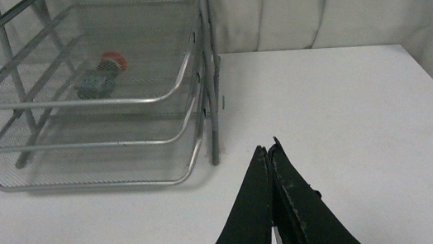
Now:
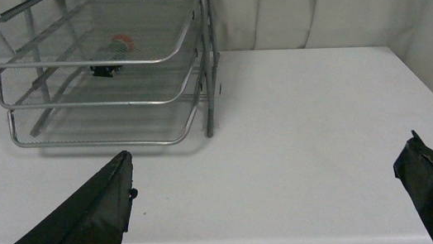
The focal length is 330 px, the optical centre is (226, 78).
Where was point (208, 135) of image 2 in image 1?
[214, 162]
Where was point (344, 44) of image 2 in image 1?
[355, 44]
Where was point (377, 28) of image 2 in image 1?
[391, 27]
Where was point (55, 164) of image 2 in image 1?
[45, 204]
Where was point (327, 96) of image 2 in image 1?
[341, 109]
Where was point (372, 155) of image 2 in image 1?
[395, 185]
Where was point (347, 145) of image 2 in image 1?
[367, 172]
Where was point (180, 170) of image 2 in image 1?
[185, 209]
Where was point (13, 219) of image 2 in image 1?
out of view
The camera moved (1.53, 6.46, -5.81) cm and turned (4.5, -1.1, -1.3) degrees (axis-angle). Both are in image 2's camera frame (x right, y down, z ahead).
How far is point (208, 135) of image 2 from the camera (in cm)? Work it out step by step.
Match in image 1: (214, 162)
Lens distortion: small
With the camera's turn undone = (214, 162) rotated by (-4.5, 1.1, 1.3) degrees = (218, 190)
Parallax in y = 190 - 135 = 55 px
Pixels from centre = 190 - 78 = 112 px
Depth = (focal length × move down - pixels from centre × move ahead) / parallax = (330 × 6.46 - 112 × (-5.81)) / 55 = (2131.8 - (-650.72)) / 55 = 2782.52 / 55 = 50.6 cm
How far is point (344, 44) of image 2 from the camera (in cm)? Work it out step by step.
Match in image 1: (355, 44)
Lens distortion: small
With the camera's turn undone = (355, 44) rotated by (-4.5, 1.1, 1.3) degrees = (362, 73)
Parallax in y = 73 - 44 = 29 px
Pixels from centre = 73 - 78 = -5 px
Depth = (focal length × move down - pixels from centre × move ahead) / parallax = (330 × 6.46 - (-5) × (-5.81)) / 29 = (2131.8 - 29.05) / 29 = 2102.75 / 29 = 72.5 cm
